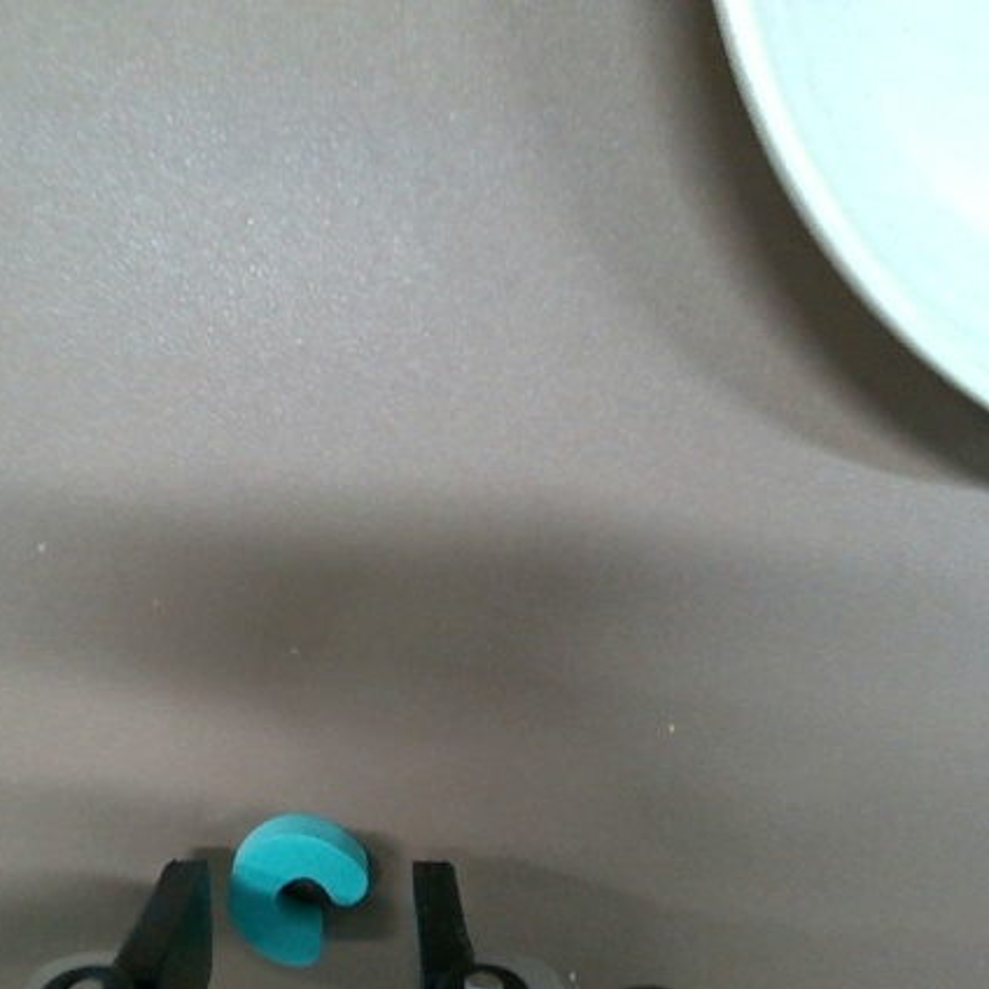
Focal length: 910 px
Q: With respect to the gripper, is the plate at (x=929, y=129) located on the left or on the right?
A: Right, as far as I can tell.
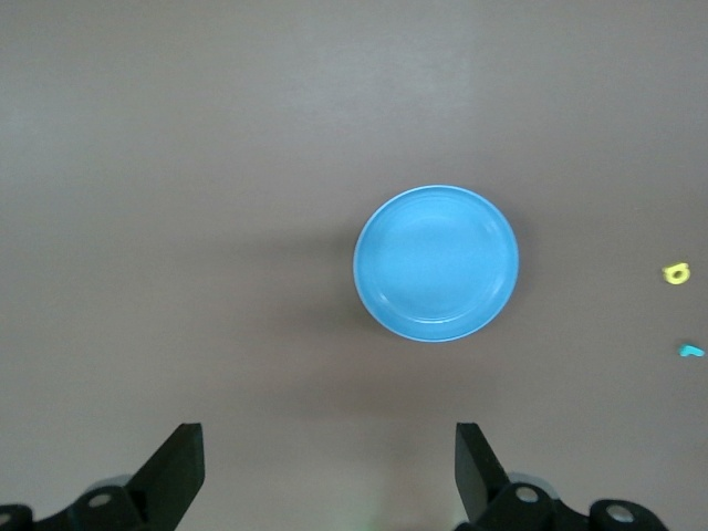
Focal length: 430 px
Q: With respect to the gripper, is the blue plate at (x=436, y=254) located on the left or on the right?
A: Right, as far as I can tell.
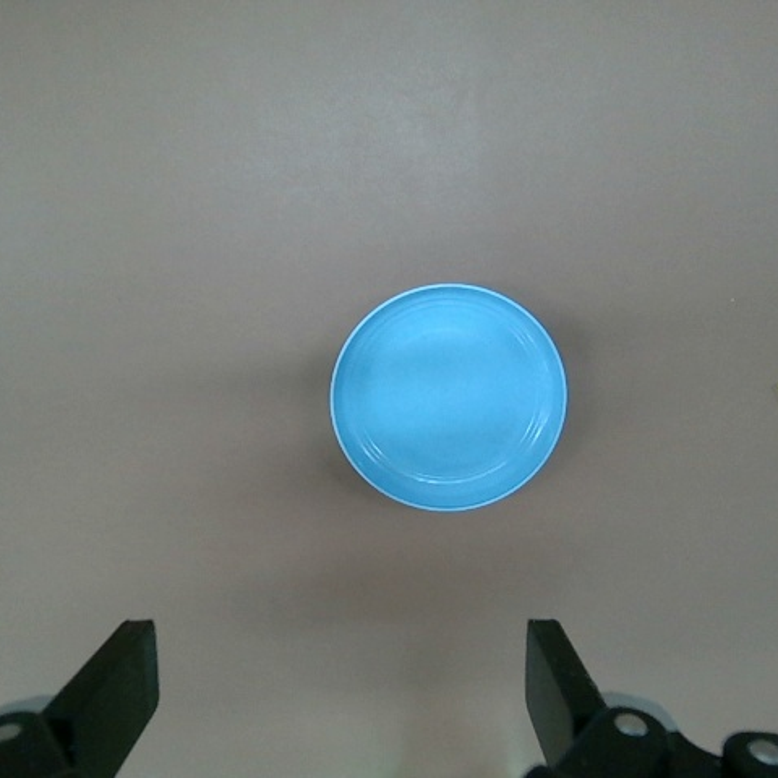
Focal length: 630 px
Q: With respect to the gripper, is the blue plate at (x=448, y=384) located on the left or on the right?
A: Right, as far as I can tell.
